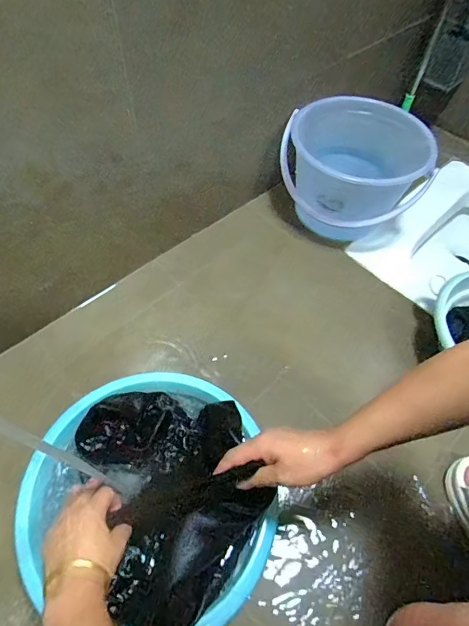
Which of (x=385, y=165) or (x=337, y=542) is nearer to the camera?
(x=337, y=542)

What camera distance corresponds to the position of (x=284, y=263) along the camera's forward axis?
96.7cm

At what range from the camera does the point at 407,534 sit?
2.127 ft

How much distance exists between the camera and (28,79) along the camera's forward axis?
55.5 cm

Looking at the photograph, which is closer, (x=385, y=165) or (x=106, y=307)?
(x=106, y=307)

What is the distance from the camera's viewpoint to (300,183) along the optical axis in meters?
0.916

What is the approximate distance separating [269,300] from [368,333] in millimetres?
224

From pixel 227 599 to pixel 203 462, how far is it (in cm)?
16.5

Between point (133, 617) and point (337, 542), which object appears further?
point (337, 542)

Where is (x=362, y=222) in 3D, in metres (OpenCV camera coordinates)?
(0.287, -0.203, 0.912)

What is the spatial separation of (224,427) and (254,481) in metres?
0.163

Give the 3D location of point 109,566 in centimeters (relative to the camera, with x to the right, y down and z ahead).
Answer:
(-12.9, 26.1, 43.2)

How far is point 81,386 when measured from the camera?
795 millimetres

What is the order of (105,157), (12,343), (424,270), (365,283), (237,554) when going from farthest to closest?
1. (424,270)
2. (365,283)
3. (12,343)
4. (105,157)
5. (237,554)

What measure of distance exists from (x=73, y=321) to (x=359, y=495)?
24.80 inches

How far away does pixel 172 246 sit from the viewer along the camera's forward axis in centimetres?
94.0

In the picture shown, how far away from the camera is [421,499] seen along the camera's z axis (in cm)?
67.3

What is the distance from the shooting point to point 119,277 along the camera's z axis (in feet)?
2.936

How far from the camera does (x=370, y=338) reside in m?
0.883

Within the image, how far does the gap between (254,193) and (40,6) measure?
22.08 inches

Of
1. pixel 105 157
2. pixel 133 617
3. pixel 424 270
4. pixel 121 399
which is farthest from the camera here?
pixel 424 270

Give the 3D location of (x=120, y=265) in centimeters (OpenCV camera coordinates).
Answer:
(-24.9, -10.4, 88.8)

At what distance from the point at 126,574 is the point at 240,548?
0.481 ft
